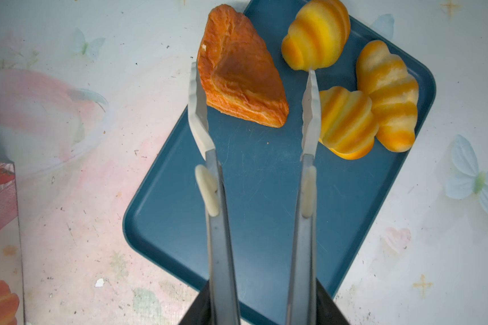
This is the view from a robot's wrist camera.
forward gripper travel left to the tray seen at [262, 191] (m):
0.151
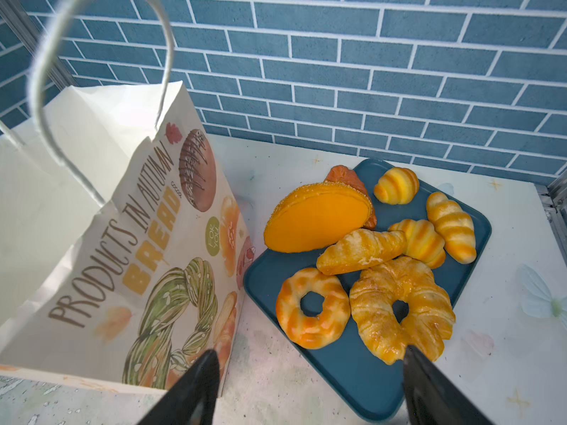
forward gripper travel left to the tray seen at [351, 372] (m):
0.137
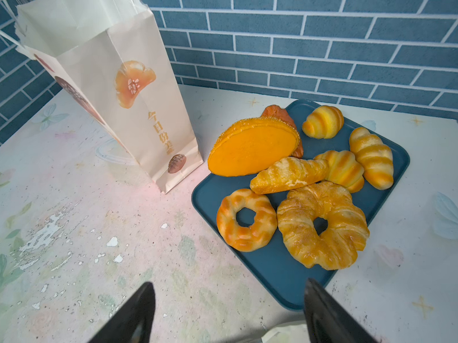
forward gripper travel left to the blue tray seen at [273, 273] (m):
0.153
